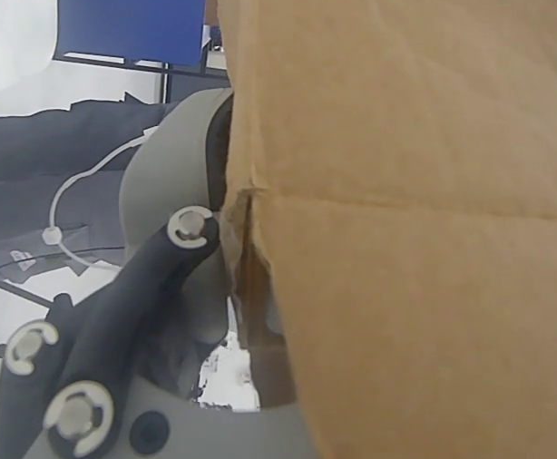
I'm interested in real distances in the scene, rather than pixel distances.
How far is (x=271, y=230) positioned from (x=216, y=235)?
0.050 ft

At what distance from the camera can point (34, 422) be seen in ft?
0.223

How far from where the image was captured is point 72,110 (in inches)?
39.46

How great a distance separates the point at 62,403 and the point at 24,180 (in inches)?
37.81

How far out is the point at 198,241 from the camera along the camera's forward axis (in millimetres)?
85

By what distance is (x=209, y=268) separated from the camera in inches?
3.44

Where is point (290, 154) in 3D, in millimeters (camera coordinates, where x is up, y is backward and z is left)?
(14, -81, -2)

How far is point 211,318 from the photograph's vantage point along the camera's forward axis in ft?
0.296

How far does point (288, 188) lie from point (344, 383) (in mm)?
31

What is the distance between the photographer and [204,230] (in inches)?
3.38

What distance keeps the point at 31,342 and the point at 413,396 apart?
0.060 m

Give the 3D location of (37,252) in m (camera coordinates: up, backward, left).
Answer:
(-0.050, -0.844, 0.472)

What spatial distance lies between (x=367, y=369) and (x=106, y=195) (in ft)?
2.792

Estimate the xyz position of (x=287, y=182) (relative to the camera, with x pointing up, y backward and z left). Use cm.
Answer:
(0.8, -7.9, -0.2)

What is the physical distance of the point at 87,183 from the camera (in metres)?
0.849

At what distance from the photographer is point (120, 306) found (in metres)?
0.076

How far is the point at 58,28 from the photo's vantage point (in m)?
0.578

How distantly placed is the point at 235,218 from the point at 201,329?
0.024m
